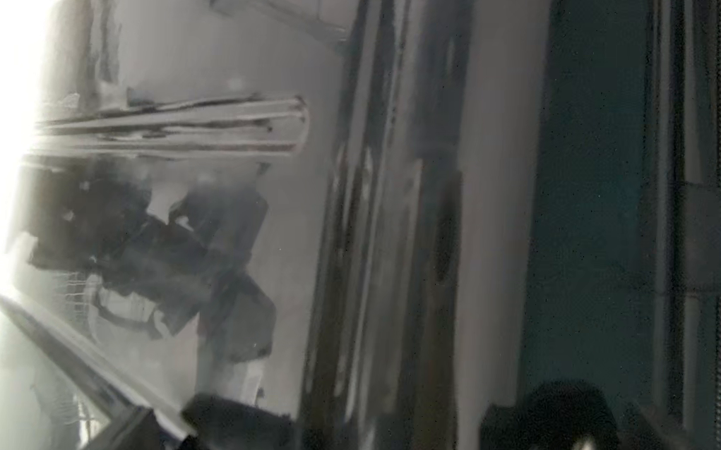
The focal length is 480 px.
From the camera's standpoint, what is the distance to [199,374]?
102 mm

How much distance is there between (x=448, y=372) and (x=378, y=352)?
1.1cm

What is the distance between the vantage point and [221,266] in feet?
0.33

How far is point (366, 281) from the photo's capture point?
0.08 meters

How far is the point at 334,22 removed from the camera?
0.285 feet

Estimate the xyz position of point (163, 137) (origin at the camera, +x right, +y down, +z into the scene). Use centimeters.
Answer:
(-5.0, -2.1, 12.1)

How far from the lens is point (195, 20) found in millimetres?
118

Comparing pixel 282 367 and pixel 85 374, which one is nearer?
pixel 282 367

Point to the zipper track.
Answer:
[720, 353]

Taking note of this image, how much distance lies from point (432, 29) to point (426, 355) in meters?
0.05

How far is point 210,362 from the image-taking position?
10.0cm

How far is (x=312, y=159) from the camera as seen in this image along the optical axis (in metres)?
0.09

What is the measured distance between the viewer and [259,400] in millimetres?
90

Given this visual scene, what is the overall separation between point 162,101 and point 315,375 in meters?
0.08

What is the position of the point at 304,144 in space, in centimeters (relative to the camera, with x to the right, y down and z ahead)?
(-1.0, -1.5, 8.9)

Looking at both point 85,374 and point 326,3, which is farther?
point 85,374

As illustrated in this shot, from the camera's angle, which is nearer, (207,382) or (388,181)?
(388,181)

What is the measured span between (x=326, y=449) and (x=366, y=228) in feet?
0.11
